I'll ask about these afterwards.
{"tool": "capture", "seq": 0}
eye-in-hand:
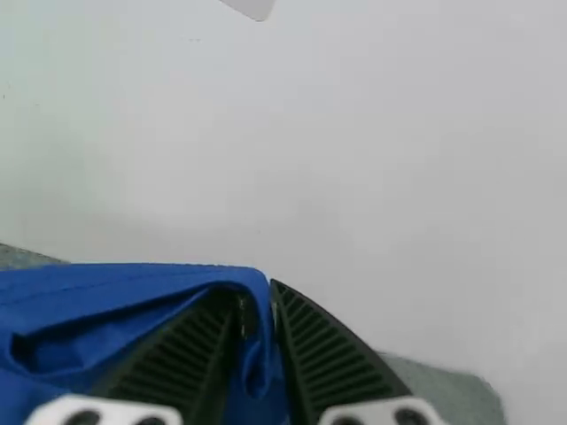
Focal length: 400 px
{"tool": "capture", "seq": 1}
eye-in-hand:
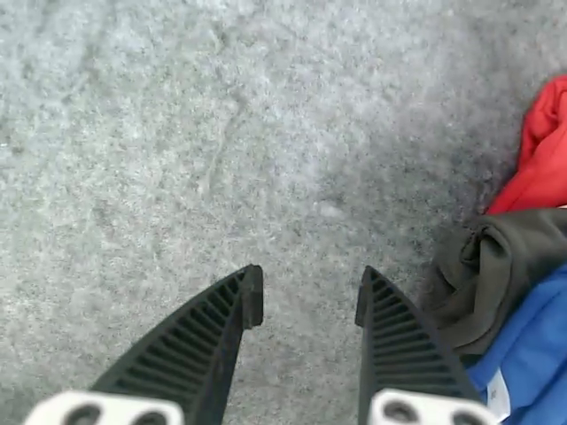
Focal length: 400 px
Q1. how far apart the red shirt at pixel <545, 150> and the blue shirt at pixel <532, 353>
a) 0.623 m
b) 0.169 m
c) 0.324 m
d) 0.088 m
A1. d) 0.088 m

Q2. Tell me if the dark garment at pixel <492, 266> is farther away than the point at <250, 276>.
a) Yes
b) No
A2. a) Yes

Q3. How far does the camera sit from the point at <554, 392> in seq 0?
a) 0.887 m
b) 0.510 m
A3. b) 0.510 m

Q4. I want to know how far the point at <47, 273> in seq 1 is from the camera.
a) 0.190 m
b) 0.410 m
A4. a) 0.190 m

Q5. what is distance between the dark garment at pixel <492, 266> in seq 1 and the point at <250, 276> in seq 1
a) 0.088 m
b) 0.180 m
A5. a) 0.088 m

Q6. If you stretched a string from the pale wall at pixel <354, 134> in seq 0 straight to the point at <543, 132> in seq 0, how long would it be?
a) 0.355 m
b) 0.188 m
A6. b) 0.188 m

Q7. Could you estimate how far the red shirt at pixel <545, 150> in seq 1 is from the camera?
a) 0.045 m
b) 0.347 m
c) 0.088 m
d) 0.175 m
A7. d) 0.175 m

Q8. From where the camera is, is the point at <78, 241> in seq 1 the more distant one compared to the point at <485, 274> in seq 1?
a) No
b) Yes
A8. b) Yes

